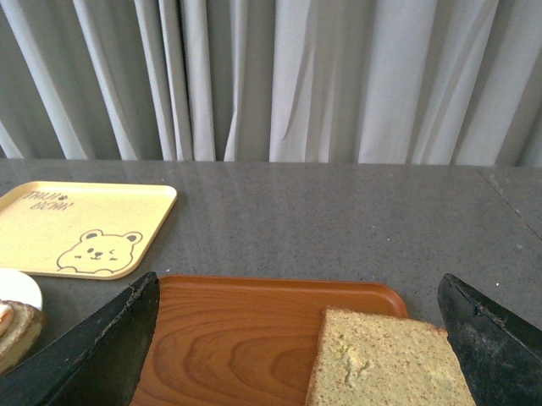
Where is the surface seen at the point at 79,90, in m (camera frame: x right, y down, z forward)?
(-0.387, -0.234, 0.674)

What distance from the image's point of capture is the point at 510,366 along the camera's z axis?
0.073m

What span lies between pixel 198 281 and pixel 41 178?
0.461 metres

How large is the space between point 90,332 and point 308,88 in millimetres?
581

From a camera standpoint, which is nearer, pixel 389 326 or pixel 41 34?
pixel 389 326

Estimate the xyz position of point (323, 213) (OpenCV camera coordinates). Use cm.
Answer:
(8.4, 1.1, 54.8)

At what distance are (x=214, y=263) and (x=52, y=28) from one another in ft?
1.746

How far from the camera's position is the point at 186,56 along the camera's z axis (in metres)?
0.591

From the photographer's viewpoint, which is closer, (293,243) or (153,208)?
(293,243)

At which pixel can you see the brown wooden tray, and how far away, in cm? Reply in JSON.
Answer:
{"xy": [229, 337], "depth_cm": 35.5}

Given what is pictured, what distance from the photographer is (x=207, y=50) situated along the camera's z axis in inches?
22.93

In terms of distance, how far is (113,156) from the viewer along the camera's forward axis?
0.749 metres

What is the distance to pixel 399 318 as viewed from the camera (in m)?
0.378

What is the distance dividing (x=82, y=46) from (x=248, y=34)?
1.026 feet

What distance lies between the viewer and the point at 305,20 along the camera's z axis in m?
0.524

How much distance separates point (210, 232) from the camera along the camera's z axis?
51.1cm

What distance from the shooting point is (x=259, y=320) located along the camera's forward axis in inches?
14.72

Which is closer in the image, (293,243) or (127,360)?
(127,360)
